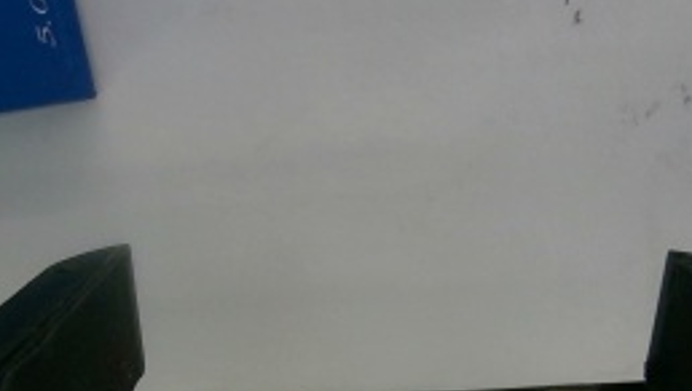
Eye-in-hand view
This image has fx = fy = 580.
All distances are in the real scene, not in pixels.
Between pixel [470, 314] and pixel [197, 277], what's the distance? 11.9 cm
How far is pixel [320, 368] away from pixel [556, 285]? 10.8 cm
How far back from the lens is pixel [470, 314]? 24.9 cm
Let me check the distance from pixel [325, 57] to pixel [197, 191]. 7.5 cm
How far into the scene is pixel [556, 65], counting from the camera? 22.3 cm
What distance separates pixel [197, 277] from the camera? 24.8 cm
How far does pixel [320, 368] lie from the point of view of this shot? 25.7 cm
Estimate depth: pixel [325, 57]. 22.5 cm
